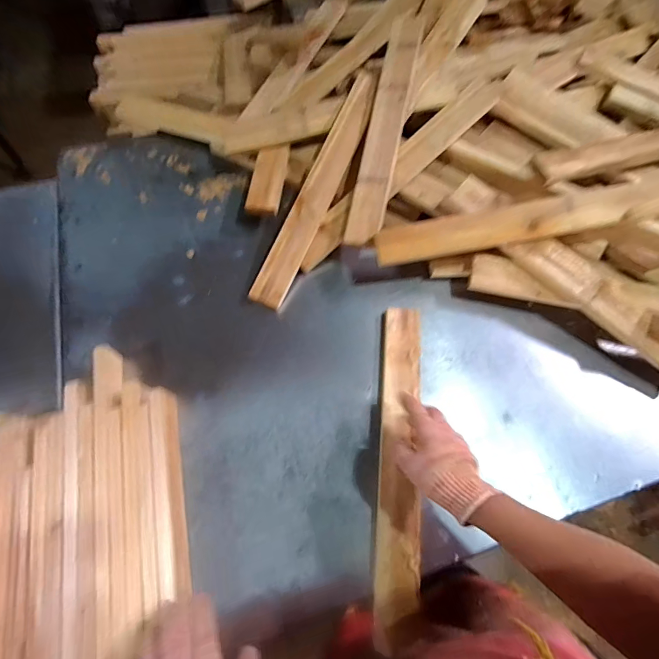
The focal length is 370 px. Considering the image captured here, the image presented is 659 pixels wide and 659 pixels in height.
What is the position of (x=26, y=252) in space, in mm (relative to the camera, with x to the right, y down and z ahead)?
(-596, -152, 721)

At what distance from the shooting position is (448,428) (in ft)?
1.604

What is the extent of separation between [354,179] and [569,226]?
1.276 ft

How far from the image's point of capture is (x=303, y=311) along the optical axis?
68.1cm

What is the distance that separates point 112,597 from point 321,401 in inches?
14.52

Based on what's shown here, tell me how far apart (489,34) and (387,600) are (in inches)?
48.94

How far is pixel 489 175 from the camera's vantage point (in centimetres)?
72.0

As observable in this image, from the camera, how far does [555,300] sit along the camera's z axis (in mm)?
645

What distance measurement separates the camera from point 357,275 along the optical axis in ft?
2.365

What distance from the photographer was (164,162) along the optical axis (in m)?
0.830

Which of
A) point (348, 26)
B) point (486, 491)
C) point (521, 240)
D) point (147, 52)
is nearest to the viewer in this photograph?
point (486, 491)

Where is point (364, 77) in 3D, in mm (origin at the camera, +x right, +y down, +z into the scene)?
(72, -523, 763)

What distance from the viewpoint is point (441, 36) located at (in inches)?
29.92

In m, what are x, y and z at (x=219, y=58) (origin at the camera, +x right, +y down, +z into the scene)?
(-0.329, -0.808, 1.094)

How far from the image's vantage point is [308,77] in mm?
851

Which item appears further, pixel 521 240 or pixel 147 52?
pixel 147 52

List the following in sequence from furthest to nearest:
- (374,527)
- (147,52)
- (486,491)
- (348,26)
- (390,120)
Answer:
(147,52)
(348,26)
(390,120)
(374,527)
(486,491)

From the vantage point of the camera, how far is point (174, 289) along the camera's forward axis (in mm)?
702

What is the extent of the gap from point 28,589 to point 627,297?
981mm

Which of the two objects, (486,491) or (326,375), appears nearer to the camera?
(486,491)

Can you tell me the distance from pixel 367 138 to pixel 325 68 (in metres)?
0.275

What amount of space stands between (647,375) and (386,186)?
1.876 ft

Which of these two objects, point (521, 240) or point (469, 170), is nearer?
point (521, 240)
